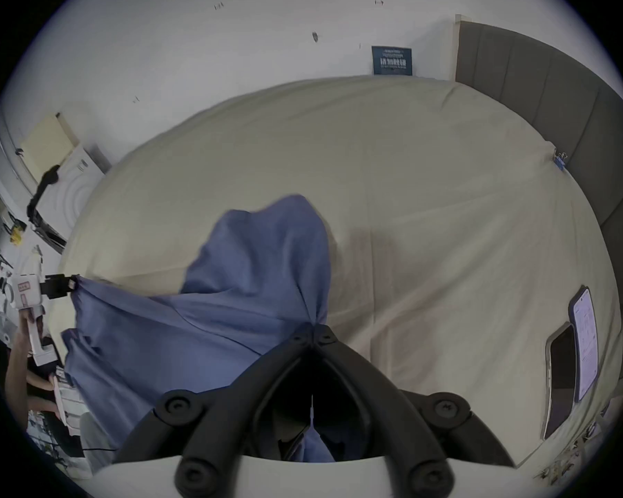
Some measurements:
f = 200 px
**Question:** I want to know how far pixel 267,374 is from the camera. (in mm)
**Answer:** 64 mm

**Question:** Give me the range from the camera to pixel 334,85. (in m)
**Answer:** 0.46 m

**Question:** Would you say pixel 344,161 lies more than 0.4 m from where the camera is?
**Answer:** no

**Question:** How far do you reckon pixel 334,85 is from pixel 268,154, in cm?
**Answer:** 41 cm

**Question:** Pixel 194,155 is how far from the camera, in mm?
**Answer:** 385 mm

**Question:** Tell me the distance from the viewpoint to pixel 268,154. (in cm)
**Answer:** 30 cm

